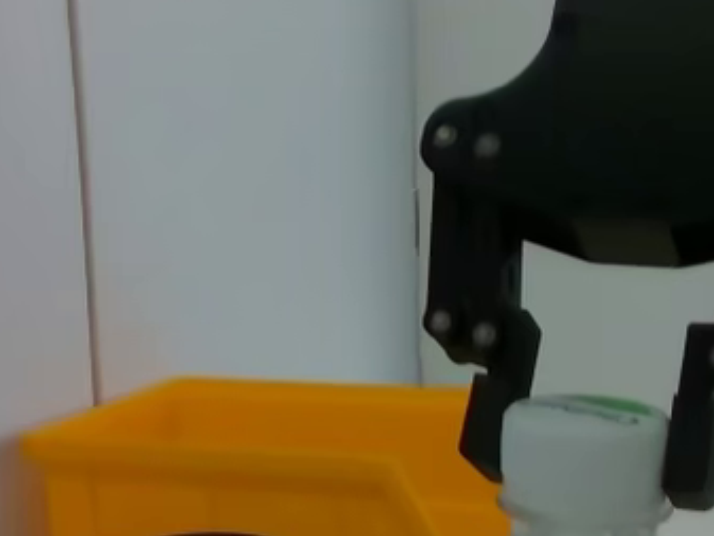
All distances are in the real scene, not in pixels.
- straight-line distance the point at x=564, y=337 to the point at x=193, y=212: 13.8 inches
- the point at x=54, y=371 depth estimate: 24.7 inches
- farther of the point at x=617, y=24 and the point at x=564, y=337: The point at x=564, y=337
